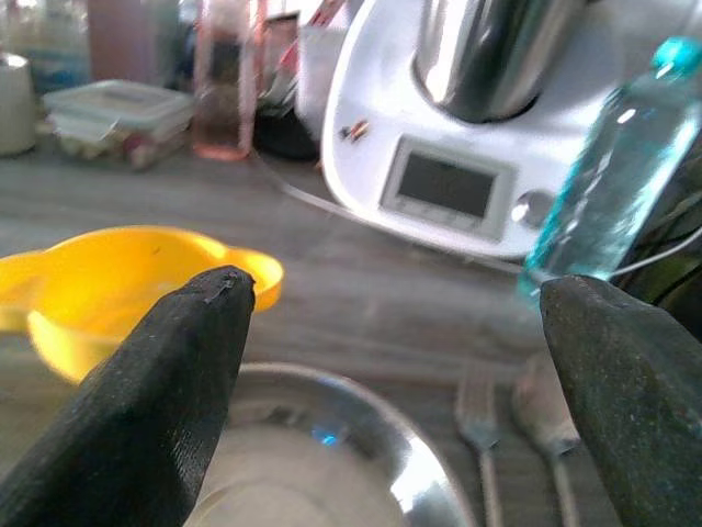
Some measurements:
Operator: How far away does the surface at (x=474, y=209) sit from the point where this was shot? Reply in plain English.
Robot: The range from the camera to the surface at (x=474, y=209) is 17.3in.
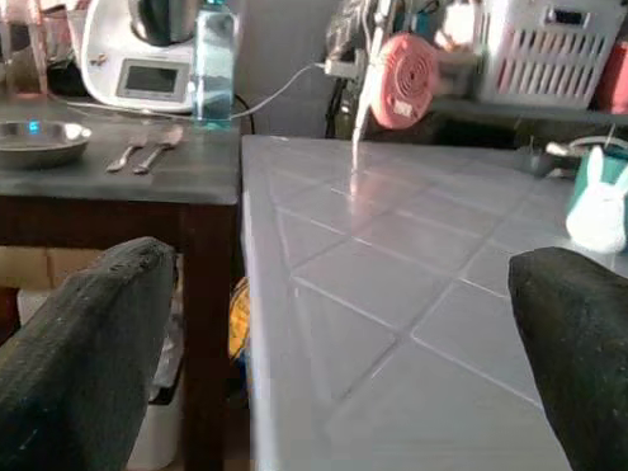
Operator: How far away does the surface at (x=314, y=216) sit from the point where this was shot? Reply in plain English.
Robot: The range from the camera to the surface at (x=314, y=216) is 21.5in.
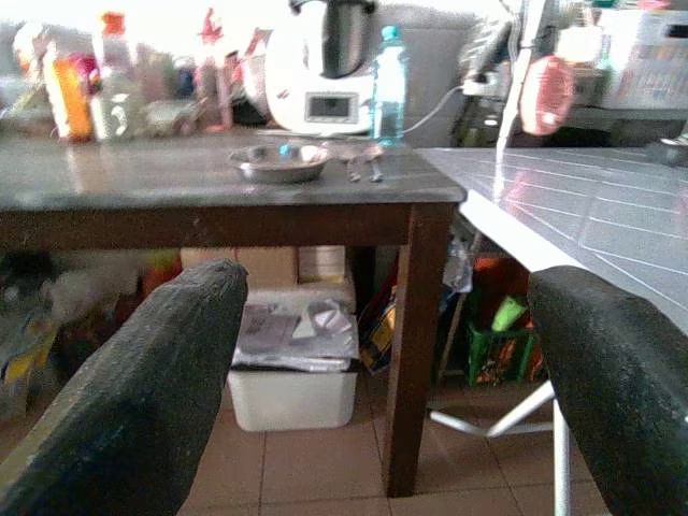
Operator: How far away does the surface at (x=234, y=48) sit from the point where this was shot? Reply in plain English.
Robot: The range from the camera to the surface at (x=234, y=48) is 44.3in.
